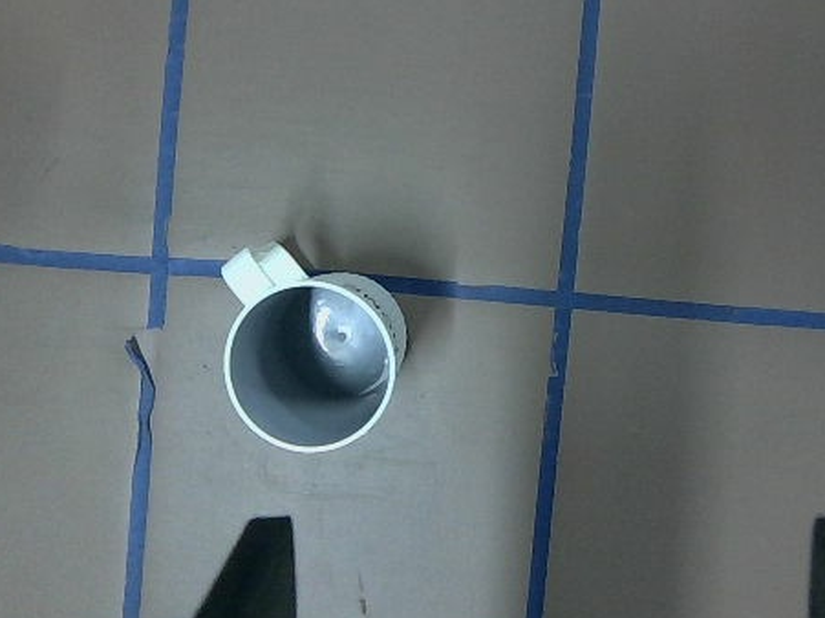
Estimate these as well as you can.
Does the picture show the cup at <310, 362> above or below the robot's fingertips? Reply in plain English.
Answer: The cup at <310, 362> appears above the robot's fingertips in the picture.
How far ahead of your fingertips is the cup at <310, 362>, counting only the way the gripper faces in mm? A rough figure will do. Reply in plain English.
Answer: Something like 333 millimetres.
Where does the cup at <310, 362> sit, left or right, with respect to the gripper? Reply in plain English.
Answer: Hmm, left.
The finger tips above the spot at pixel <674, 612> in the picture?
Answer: Yes.
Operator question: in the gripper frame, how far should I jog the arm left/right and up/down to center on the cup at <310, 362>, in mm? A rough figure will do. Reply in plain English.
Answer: The gripper should go 115 millimetres to the left and 57 millimetres down.
